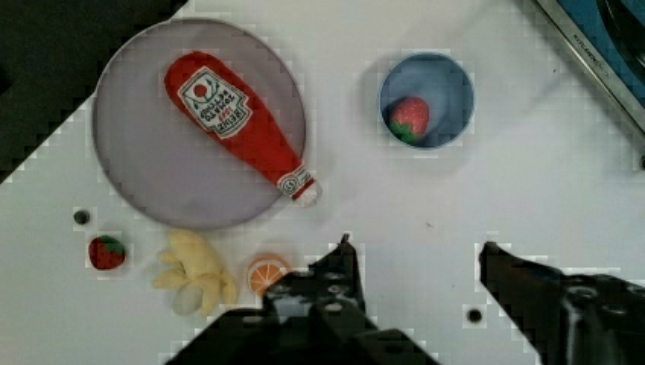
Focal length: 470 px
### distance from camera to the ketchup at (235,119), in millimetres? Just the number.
505

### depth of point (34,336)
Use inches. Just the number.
21.6

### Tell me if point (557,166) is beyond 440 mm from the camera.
yes

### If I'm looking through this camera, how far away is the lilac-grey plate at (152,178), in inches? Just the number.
21.7

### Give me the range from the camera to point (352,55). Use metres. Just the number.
0.564

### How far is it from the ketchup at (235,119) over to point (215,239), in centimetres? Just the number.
14.9

